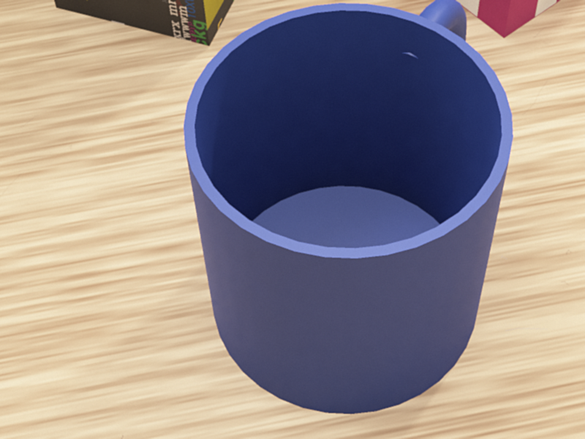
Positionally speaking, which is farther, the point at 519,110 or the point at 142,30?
the point at 142,30

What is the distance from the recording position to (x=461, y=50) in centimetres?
32.2

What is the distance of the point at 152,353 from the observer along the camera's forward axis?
14.63 inches

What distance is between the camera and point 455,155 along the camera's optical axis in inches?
14.07

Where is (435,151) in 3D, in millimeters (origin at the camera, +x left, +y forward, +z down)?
(-46, 366, -22)

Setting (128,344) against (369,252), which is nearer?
(369,252)

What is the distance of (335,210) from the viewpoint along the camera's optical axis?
0.397 meters

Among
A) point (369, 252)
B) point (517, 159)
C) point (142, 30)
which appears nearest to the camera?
point (369, 252)

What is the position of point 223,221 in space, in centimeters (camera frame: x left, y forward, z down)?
(1.8, 29.5, 0.0)

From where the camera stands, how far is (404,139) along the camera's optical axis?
373mm

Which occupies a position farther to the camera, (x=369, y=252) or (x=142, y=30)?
(x=142, y=30)

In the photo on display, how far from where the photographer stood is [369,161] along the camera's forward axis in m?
0.389

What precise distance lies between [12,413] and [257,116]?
0.401ft

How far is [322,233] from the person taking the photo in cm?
39.2

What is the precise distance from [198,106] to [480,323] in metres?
0.125

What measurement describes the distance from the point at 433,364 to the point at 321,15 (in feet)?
0.364

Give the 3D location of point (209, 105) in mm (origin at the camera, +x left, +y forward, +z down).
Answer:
(24, 325, -33)

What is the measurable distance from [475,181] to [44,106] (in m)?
0.176

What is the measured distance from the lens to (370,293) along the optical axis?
0.298 meters

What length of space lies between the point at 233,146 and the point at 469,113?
0.242 feet

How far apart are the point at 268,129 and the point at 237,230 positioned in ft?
0.261

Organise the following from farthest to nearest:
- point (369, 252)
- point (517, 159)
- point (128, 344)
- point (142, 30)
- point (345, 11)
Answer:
1. point (142, 30)
2. point (517, 159)
3. point (128, 344)
4. point (345, 11)
5. point (369, 252)

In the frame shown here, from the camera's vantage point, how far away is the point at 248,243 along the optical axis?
0.293 m
